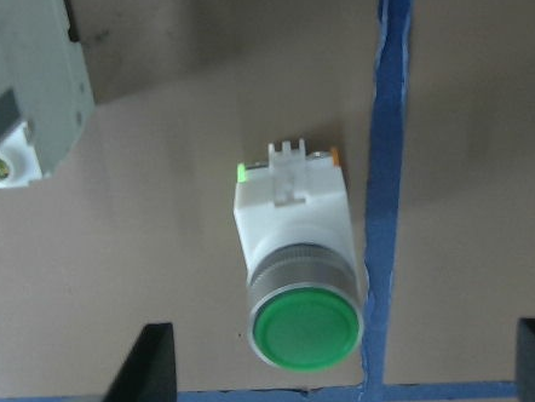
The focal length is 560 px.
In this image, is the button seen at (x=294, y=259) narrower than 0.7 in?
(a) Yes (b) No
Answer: b
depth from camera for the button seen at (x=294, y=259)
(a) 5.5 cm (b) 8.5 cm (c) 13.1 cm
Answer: c
